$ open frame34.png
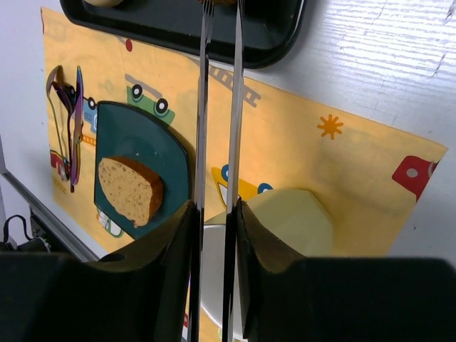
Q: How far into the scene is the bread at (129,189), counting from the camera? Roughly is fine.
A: about 353 millimeters
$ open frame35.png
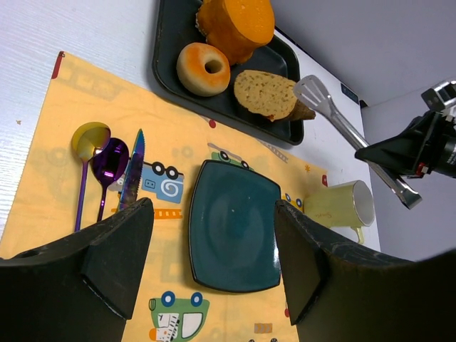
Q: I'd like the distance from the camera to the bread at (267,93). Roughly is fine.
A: about 491 millimeters
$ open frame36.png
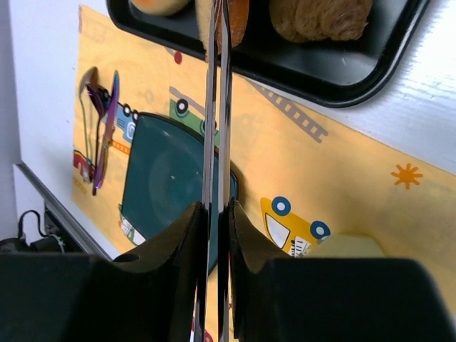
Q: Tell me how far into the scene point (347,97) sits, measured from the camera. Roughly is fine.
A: about 208 millimeters
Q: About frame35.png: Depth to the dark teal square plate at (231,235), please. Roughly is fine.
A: about 416 millimeters
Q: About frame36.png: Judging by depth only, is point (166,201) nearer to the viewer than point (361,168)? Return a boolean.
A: false
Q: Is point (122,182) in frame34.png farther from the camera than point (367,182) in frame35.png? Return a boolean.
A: false
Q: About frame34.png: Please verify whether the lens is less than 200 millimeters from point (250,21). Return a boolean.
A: false
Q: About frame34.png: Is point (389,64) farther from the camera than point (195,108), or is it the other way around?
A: point (195,108)
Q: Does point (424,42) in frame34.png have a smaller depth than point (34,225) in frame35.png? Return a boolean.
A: true
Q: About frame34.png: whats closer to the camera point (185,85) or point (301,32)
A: point (301,32)
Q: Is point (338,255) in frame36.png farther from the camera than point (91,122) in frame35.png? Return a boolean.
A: false
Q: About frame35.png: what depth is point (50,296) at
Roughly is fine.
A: about 62 millimeters
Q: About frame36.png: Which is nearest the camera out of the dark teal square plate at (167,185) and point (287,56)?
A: point (287,56)
